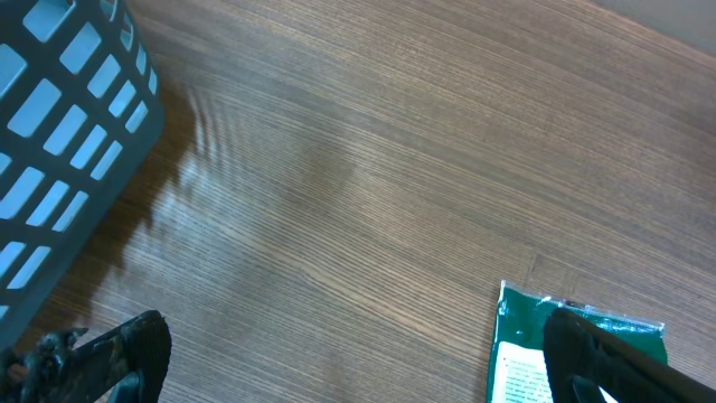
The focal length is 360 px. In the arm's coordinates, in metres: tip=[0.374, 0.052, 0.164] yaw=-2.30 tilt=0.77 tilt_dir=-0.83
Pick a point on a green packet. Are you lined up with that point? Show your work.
Green packet: pixel (518, 384)
Going straight down, the gripper lands at: (332, 321)
Offset right in the image ≈ 0.134 m
Offset up in the image ≈ -0.042 m
Image right, in the arm's axes = (cos(yaw), sin(yaw)) = (cos(-2.30), sin(-2.30)) = (-0.666, -0.746)
Image up, in the arm's axes = (-sin(yaw), cos(yaw)) = (0.746, -0.666)
Move = offset right * image right + offset up * image up = 0.134 * (-0.666, -0.746) + (-0.042) * (0.746, -0.666) = (-0.121, -0.072) m
Target = tip + move = (0.374, 0.052) + (-0.121, -0.072) = (0.253, -0.020) m
Distance to move = sqrt((-0.121)^2 + (-0.072)^2) = 0.141 m
Lined up (within 0.02 m)? 0.141 >= 0.02, so no
